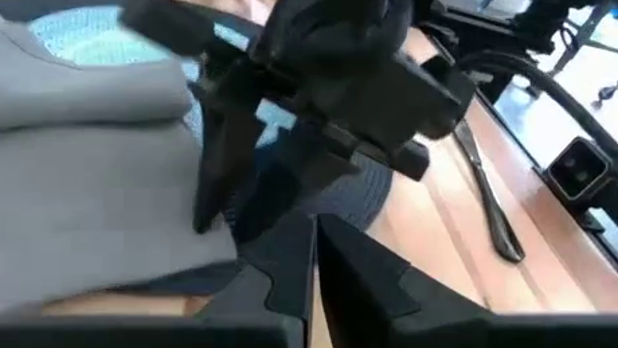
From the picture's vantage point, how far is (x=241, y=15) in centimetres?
50.5

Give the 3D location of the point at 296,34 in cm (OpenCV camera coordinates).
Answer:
(-0.6, -6.1, 18.7)

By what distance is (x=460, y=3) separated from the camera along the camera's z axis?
0.760 metres

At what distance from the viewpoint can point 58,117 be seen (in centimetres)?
24.7

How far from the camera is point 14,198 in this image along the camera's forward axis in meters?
0.209

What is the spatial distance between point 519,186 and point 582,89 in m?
2.747

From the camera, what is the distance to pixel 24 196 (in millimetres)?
212

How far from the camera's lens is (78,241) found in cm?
20.6

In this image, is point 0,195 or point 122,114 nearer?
point 0,195

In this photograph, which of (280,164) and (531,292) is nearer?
(280,164)

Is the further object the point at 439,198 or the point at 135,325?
the point at 439,198

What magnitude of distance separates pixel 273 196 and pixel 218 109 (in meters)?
0.059

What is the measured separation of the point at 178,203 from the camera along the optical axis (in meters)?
0.242

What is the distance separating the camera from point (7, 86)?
0.238 metres

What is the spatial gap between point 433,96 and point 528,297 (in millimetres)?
175

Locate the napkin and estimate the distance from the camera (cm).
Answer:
(8, 182), 21.3 cm

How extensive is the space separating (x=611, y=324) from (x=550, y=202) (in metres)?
0.391

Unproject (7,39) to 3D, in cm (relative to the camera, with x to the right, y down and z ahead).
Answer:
(-20.2, -9.0, 27.3)
